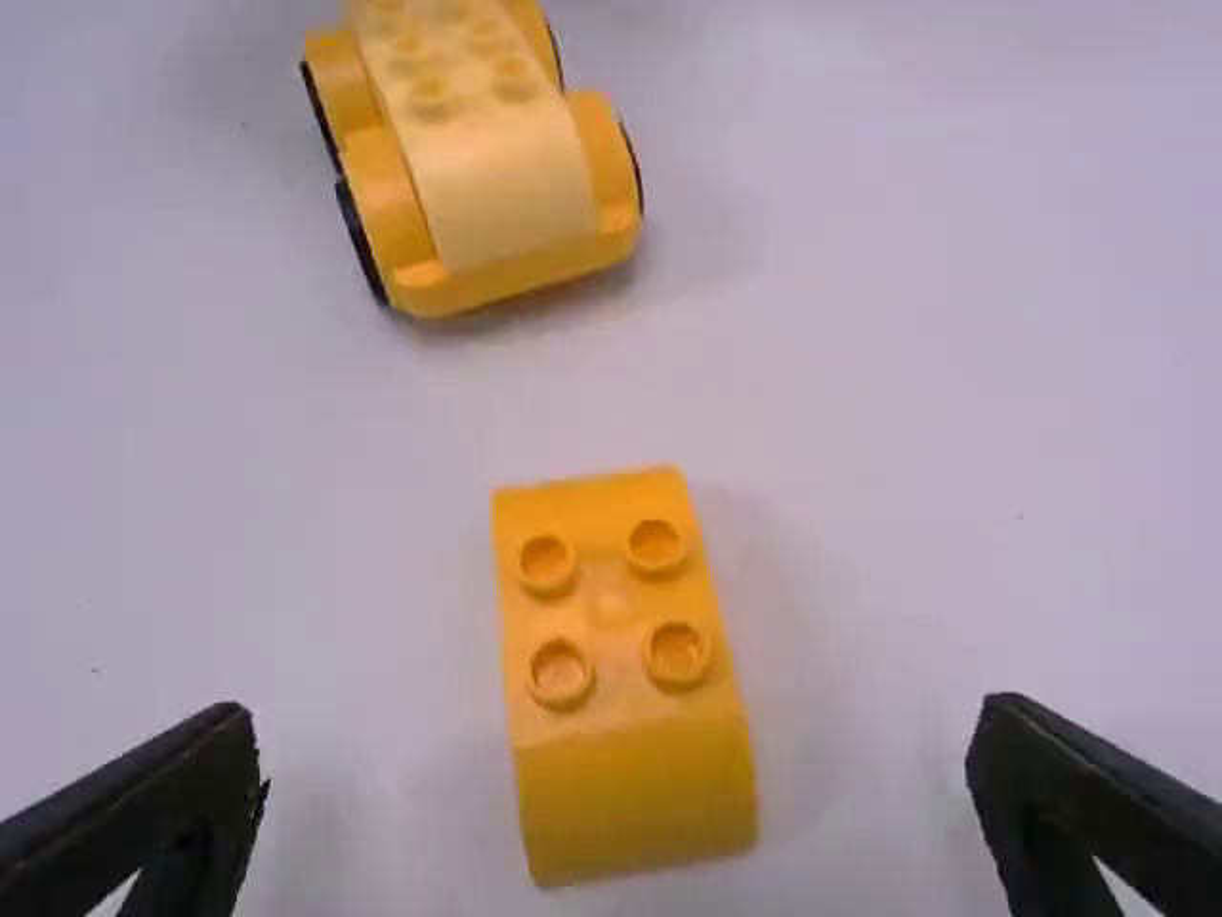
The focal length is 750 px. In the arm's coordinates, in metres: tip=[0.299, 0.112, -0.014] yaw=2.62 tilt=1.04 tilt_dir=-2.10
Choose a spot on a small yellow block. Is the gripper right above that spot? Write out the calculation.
Small yellow block: at (613, 669)
Where the gripper would land: (618, 750)
Gap right in the image ≈ 0.000 m
Gap up in the image ≈ 0.010 m
Image right, in the arm's axes = (cos(yaw), sin(yaw)) = (cos(2.62), sin(2.62)) = (-0.867, 0.498)
Image up, in the arm's axes = (-sin(yaw), cos(yaw)) = (-0.498, -0.867)
Move = gap right · image right + gap up · image up = 0.000 · (-0.867, 0.498) + 0.010 · (-0.498, -0.867) = (-0.005, -0.009) m
Target = tip + move = (0.299, 0.112) + (-0.005, -0.009) = (0.294, 0.103) m
Distance to move = √((-0.005)² + (-0.009)²) = 0.010 m
Lined up (within 0.02 m)? 0.010 < 0.02, so yes
